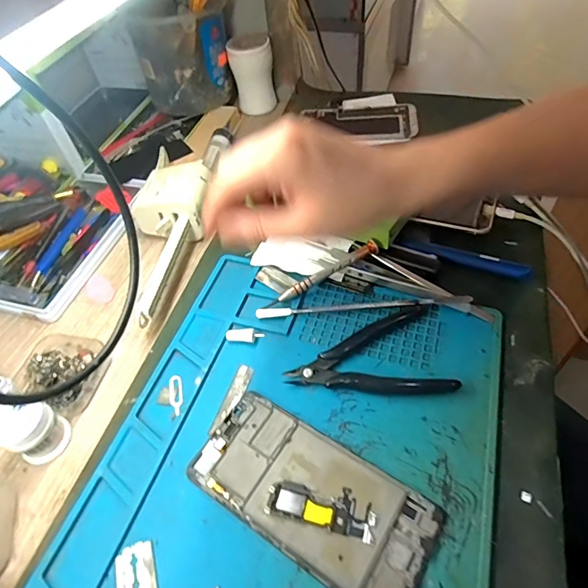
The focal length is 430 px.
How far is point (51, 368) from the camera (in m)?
0.333
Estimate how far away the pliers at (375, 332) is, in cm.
32.4
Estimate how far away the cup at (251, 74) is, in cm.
55.7
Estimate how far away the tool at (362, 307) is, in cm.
35.0
